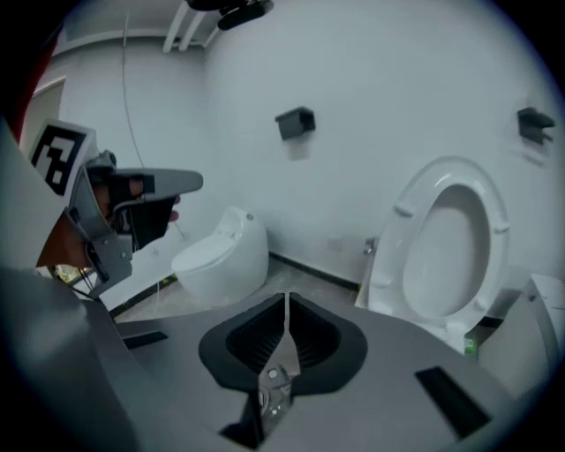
> Say whether point [346, 179] is located less than 30 centimetres from the camera that shot this. (yes/no)
No.
> Point [327, 251] closer than point [382, 176]? (yes/no)
No.
> Next: the paper holder seen at [296, 124] or point [237, 110], which is closer to the camera?
The paper holder seen at [296, 124].
